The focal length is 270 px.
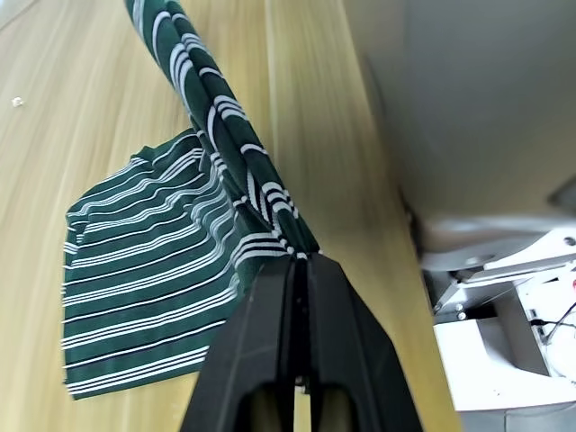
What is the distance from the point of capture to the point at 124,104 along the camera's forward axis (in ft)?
1.217

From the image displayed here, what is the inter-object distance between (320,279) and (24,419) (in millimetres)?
344

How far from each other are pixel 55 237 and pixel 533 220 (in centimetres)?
43.4

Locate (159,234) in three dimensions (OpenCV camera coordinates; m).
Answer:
(-0.125, 0.001, 0.258)

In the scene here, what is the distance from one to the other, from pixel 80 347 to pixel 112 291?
0.053 meters

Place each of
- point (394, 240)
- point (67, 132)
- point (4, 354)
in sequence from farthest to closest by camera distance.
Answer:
point (67, 132) > point (4, 354) > point (394, 240)

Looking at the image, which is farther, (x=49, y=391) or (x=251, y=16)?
(x=251, y=16)

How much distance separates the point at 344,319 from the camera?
0.208ft

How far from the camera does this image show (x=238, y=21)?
1.173 ft

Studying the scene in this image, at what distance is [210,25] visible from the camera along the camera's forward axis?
37.4 cm

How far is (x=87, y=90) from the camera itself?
16.34 inches

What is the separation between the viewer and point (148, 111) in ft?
1.139

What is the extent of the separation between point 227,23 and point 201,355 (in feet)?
1.326

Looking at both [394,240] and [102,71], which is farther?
[102,71]

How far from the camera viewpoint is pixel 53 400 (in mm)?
238

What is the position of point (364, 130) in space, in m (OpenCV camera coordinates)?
(0.063, -0.091, 0.240)

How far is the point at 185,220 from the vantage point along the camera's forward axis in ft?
0.831

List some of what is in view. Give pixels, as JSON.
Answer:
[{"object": "pinched cloth", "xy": [261, 203]}]
